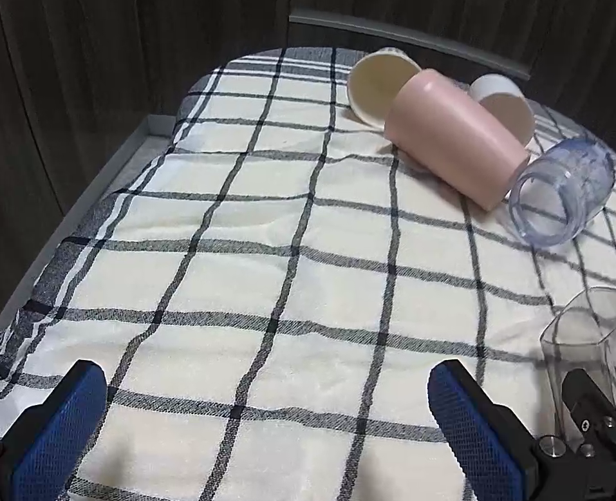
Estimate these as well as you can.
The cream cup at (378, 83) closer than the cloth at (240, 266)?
No
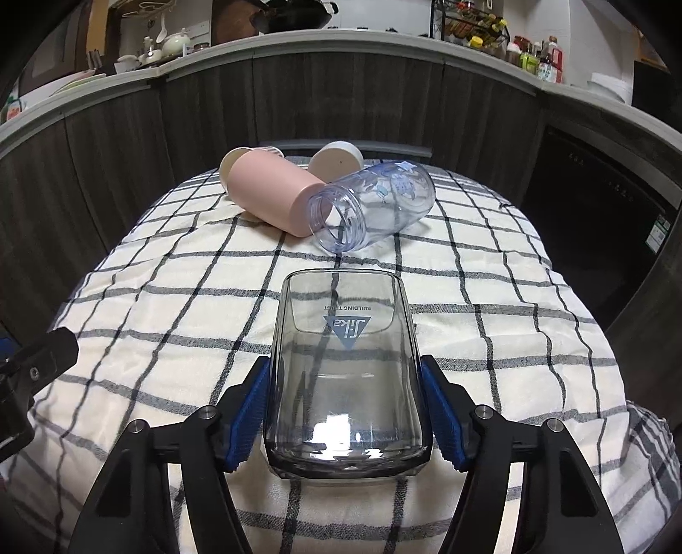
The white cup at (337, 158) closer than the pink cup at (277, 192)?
No
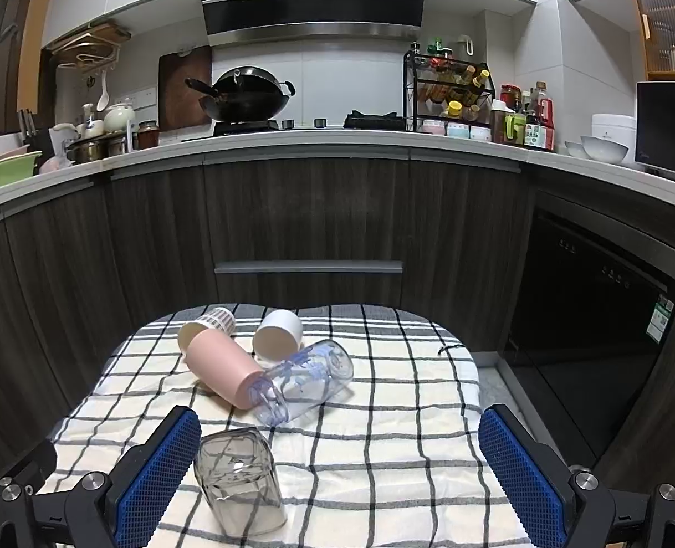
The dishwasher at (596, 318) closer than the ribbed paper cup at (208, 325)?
No
